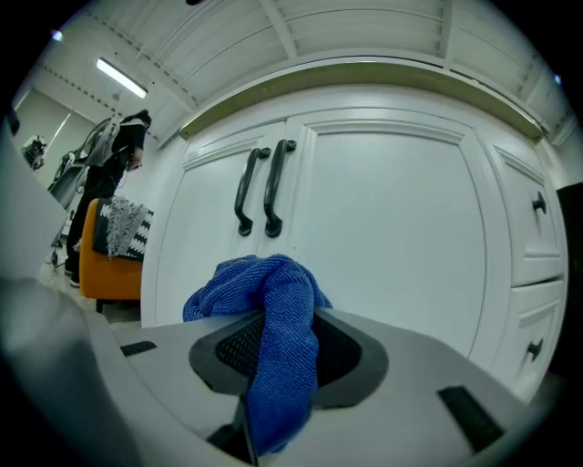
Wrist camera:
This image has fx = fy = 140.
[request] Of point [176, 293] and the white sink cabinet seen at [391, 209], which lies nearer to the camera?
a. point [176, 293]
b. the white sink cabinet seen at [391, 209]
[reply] b. the white sink cabinet seen at [391, 209]
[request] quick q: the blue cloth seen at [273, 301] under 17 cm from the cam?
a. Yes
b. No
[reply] a. Yes
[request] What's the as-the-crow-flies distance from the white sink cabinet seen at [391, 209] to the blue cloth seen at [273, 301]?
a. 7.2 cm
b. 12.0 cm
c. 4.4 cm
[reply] b. 12.0 cm
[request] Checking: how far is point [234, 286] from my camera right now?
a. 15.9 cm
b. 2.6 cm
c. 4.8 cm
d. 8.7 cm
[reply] d. 8.7 cm
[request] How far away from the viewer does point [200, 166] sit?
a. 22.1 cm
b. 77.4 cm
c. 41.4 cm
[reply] a. 22.1 cm
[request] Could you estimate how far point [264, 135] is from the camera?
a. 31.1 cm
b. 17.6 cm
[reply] b. 17.6 cm
